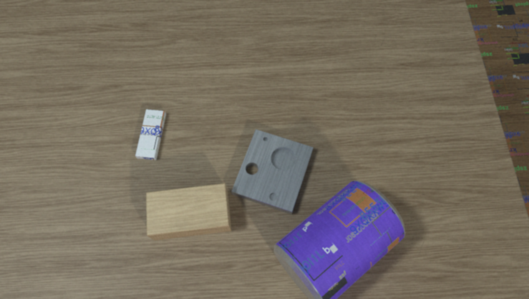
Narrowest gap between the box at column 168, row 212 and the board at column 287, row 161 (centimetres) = 0.4
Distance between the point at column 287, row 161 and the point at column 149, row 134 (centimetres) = 16.3
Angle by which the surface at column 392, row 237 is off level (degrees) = 51
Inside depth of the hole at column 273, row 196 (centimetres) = 0.4
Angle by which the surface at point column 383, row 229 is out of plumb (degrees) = 61
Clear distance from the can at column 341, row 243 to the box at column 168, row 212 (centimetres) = 5.0
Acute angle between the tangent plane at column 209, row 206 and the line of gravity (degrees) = 90
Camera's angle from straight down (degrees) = 22
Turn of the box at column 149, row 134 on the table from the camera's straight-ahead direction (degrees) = 6
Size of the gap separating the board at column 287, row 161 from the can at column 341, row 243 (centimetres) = 2.3
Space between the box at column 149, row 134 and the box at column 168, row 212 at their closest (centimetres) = 4.7
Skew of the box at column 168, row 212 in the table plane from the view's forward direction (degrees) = 84
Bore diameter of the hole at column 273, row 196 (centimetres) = 0.9
